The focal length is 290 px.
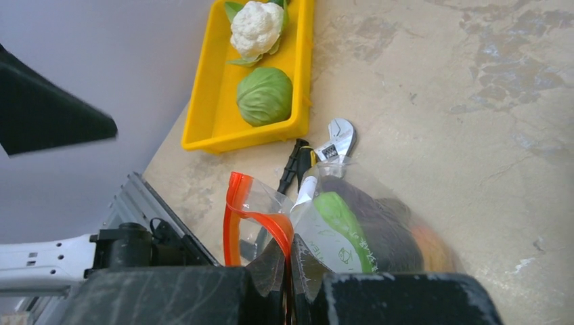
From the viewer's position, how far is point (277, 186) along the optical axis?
47.5cm

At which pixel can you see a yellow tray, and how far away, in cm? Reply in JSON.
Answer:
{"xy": [203, 101], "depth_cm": 58.8}

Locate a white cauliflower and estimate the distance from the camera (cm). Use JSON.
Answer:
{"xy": [256, 28], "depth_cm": 53.1}

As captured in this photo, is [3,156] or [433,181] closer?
[433,181]

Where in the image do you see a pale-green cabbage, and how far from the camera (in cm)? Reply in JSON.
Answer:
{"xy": [265, 95], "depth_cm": 44.7}

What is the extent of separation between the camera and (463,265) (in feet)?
1.03

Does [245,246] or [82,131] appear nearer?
[82,131]

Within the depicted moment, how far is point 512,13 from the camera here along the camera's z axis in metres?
0.38

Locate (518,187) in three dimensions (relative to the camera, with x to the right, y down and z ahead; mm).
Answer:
(245, 24, 314)

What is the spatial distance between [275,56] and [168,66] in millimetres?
254

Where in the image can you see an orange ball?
[433, 252]

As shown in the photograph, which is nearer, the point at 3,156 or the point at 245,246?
the point at 245,246

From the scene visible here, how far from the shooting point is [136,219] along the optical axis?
627 millimetres

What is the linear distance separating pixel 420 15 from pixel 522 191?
0.977ft

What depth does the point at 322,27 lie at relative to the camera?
54.9 cm

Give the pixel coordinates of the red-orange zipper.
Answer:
(233,217)

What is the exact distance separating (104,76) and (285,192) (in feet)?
1.43

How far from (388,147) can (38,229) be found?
2.341ft

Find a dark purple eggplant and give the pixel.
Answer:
[386, 233]

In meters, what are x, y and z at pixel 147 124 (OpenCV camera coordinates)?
(-0.333, -0.095, 0.676)

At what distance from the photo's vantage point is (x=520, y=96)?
1.125 ft

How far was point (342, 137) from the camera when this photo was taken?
0.43m

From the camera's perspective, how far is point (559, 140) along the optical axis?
1.018 feet
